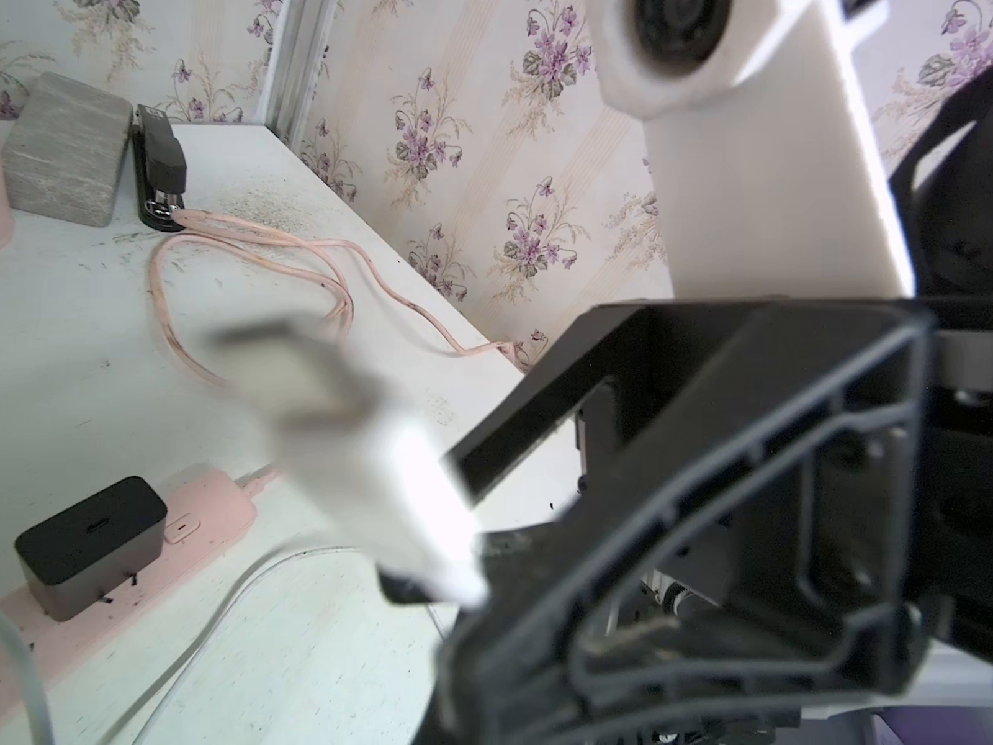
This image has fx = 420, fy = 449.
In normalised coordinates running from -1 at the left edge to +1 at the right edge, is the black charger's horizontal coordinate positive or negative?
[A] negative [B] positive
[A] negative
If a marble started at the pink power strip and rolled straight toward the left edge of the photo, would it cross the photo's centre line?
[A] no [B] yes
[A] no
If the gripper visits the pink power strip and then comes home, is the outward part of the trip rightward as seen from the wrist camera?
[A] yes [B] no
[B] no
